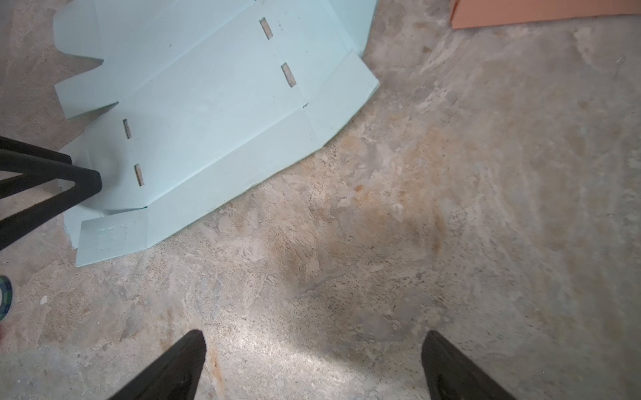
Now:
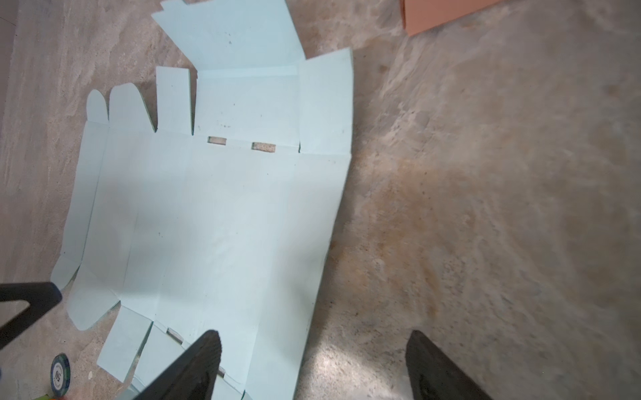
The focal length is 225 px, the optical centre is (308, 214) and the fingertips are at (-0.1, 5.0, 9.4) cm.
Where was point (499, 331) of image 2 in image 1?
[484, 265]
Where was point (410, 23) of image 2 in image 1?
[456, 20]
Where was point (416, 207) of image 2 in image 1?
[436, 165]
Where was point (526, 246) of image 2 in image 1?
[512, 204]
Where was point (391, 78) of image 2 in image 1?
[431, 59]
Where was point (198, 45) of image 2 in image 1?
out of view
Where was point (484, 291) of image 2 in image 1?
[478, 235]
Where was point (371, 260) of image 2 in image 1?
[391, 204]
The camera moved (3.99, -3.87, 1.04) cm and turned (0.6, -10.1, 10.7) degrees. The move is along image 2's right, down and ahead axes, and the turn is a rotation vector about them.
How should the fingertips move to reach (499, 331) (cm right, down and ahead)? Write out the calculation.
Same point in image 1: (484, 265)
Lens distortion: small
With the camera's turn undone = (484, 265) rotated by (-0.6, 10.1, -10.7) degrees = (568, 233)
Shift in y = 233 - 331 = -98 px
Pixels from centre = 233 - 214 = 19 px
Depth = (focal length * move down - pixels from centre * move ahead) / shift = (225 * (-3.87) - 19 * 1.04) / (-98) = (-870.75 - 19.76) / (-98) = -890.51 / (-98) = 9.1 cm
Right of the camera: about 7.8 cm
Down from the camera: about 4.4 cm
Offset = (right, down, depth) - fingertips = (7.8, 4.4, 9.1) - (-0.1, 5.0, 9.4) = (7.9, -0.6, -0.3) cm
Is that point where the fingertips would close? no
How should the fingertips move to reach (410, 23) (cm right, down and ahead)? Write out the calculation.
Same point in image 1: (456, 20)
Lens distortion: small
With the camera's turn undone = (456, 20) rotated by (-0.6, 10.1, -10.7) degrees = (472, -32)
Shift in x = 472 - 410 = 62 px
Pixels from centre = 472 - 308 = 164 px
Depth = (focal length * move right - pixels from centre * move ahead) / shift = (225 * 3.99 - 164 * 1.04) / 62 = (897.75 - 170.56) / 62 = 727.19 / 62 = 11.7 cm
Right of the camera: about 5.3 cm
Down from the camera: about -9.3 cm
Offset = (right, down, depth) - fingertips = (5.3, -9.3, 11.7) - (-0.1, 5.0, 9.4) = (5.4, -14.3, 2.3) cm
Is that point where the fingertips would close? no
